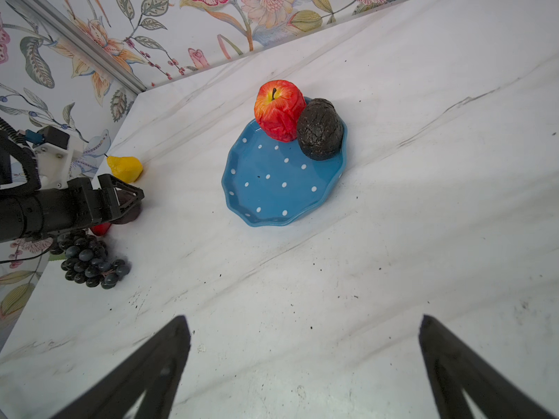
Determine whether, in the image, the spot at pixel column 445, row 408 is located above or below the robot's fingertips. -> Below.
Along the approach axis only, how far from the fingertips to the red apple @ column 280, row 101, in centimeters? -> 25.8 centimeters.
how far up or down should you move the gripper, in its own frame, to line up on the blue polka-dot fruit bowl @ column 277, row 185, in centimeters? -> Down: 4.1 centimeters.
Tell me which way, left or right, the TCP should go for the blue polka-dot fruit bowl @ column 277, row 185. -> Left.
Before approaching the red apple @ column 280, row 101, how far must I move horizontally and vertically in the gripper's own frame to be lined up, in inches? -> Left: 1.3 inches, up: 2.4 inches.
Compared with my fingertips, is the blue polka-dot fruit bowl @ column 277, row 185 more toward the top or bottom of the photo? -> Top.
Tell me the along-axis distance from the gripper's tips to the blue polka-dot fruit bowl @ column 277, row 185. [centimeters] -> 24.1 centimeters.
